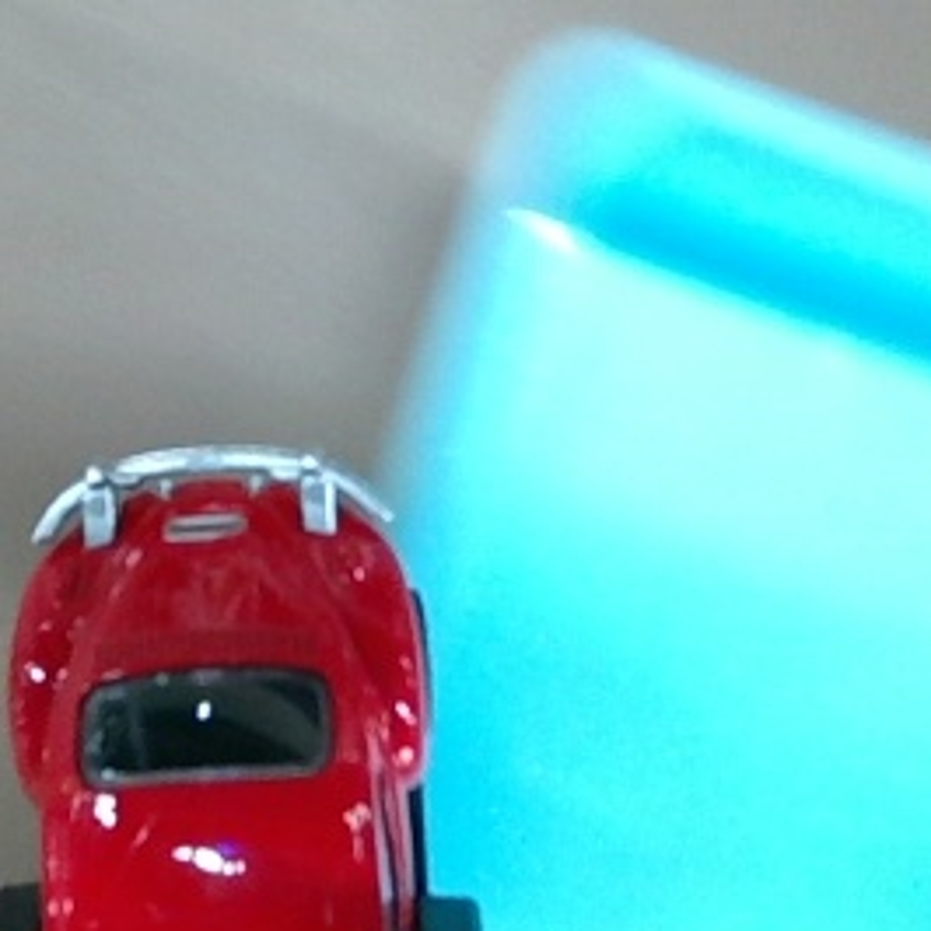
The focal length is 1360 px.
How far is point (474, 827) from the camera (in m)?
0.305
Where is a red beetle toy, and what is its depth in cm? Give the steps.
Pixel: (222, 642)
Endpoints: (43, 882), (414, 882)
Apparent size = 414 − 43 = 371 px
Actual size ≈ 3.7 cm
Depth = focal length × actual size / apparent size = 1360 × 3.7 / 371 = 13.6 cm
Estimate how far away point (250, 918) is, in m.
0.130
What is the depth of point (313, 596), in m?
0.145
